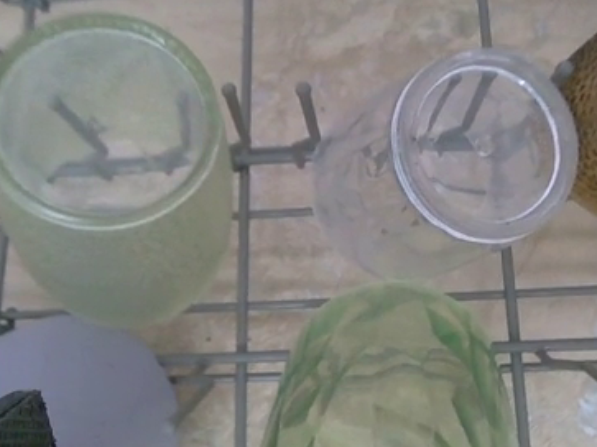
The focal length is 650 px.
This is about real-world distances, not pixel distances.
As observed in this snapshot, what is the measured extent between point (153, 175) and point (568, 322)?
0.20m

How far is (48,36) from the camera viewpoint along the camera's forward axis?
0.543ft

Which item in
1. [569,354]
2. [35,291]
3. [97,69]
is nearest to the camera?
[97,69]

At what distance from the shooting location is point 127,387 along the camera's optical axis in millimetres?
230

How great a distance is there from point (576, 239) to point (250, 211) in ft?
0.50

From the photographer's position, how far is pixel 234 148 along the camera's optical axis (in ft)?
0.97

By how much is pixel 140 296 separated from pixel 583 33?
0.25 m

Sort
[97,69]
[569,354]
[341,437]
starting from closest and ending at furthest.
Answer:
1. [341,437]
2. [97,69]
3. [569,354]

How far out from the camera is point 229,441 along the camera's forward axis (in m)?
0.29

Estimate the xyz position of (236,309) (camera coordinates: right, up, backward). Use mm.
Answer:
(-27, -38, -289)

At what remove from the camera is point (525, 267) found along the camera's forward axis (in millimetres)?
286

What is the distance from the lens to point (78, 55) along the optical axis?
0.540 ft

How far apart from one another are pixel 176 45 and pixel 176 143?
2.8cm

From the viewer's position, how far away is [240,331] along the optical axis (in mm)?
298

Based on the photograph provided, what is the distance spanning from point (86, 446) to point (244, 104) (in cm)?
18.8

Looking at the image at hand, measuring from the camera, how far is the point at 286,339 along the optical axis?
29.6cm

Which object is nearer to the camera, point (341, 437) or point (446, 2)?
point (341, 437)

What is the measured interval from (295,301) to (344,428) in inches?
5.67

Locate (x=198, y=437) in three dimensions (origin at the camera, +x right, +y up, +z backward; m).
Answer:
(-0.044, -0.095, -0.293)

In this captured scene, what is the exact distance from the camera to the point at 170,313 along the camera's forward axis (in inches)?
8.53

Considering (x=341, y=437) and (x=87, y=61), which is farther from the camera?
(x=87, y=61)

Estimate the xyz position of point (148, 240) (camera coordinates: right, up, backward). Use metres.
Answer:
(-0.037, -0.004, -0.166)

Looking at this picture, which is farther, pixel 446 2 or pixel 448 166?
pixel 446 2
